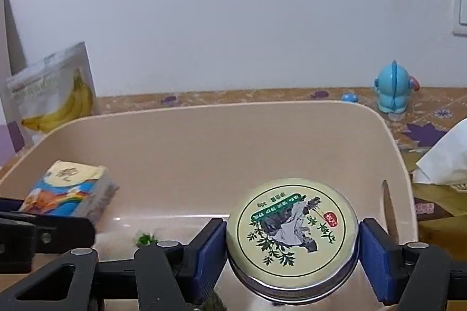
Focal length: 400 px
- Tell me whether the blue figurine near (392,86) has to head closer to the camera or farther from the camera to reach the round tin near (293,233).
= closer
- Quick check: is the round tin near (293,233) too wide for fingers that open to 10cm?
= No
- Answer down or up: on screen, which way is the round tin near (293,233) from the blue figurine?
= down
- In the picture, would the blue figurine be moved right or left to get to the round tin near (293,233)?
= left
